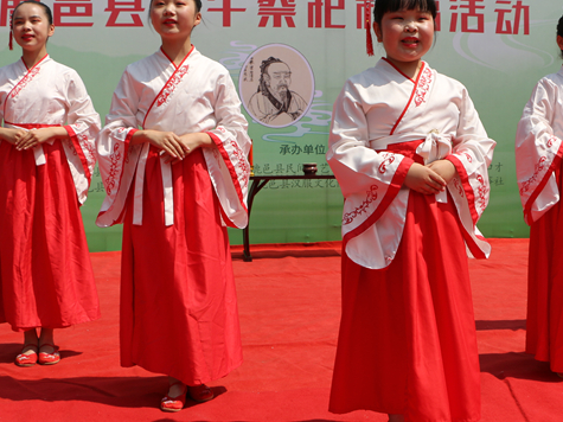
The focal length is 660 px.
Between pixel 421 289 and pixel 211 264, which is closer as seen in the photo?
pixel 421 289

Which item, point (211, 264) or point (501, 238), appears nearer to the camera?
point (211, 264)

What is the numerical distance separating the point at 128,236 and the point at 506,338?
2029mm

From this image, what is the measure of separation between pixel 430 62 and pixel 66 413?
531 cm

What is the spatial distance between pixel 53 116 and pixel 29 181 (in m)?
0.34

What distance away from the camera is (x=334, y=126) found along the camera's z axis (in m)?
1.98

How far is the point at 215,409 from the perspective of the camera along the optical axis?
2.53 m

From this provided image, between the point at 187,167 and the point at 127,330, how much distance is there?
68 centimetres

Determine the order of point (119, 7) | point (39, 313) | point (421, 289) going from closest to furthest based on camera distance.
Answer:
point (421, 289) → point (39, 313) → point (119, 7)

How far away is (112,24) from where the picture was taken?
6.53 m

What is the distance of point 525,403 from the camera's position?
7.96ft

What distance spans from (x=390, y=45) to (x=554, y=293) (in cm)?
142

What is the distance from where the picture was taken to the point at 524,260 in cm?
585

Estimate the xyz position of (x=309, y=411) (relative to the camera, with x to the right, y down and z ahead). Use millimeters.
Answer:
(108, 743, 2449)

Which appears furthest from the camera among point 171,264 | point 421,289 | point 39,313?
point 39,313

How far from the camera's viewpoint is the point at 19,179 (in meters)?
3.28

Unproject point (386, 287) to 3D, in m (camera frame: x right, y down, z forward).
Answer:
(0.31, 0.23, 1.92)

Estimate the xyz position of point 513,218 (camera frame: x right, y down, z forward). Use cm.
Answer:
(258, 9, 705)

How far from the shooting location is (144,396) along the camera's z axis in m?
2.71

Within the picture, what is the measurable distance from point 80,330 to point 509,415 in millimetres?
2500

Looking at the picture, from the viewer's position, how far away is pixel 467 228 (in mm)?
1994

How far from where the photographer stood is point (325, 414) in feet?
7.94

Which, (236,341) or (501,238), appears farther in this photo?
(501,238)
